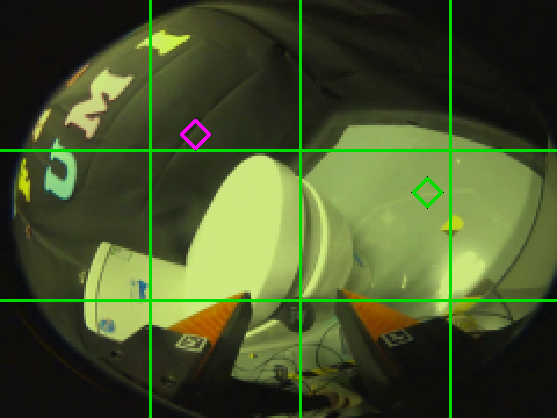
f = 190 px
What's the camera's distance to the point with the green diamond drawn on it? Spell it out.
thirty-eight centimetres

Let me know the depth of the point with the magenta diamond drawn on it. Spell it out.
seventy centimetres

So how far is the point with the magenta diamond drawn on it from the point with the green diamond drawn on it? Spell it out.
eighty-six centimetres

